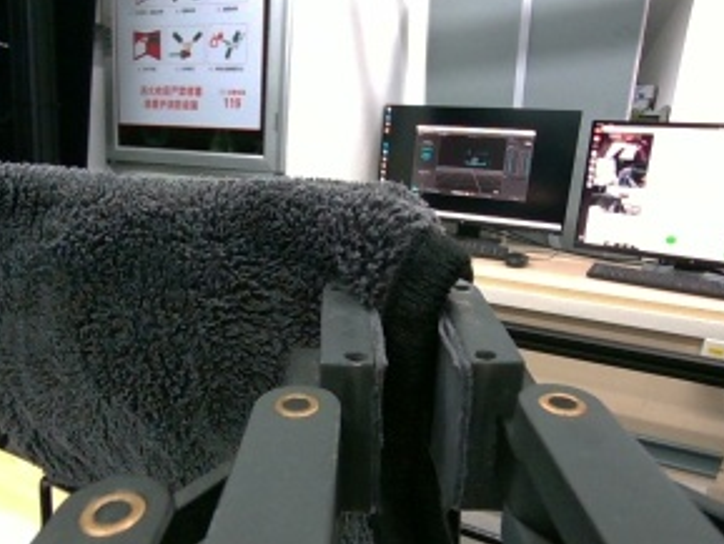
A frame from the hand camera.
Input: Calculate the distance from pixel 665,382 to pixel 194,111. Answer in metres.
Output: 1.42
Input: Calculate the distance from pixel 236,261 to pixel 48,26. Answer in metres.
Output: 1.61
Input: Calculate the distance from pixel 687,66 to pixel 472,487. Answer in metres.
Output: 4.24
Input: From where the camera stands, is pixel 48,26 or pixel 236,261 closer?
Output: pixel 236,261
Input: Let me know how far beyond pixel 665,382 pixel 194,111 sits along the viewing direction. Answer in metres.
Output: 0.34
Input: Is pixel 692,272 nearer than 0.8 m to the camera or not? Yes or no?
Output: No
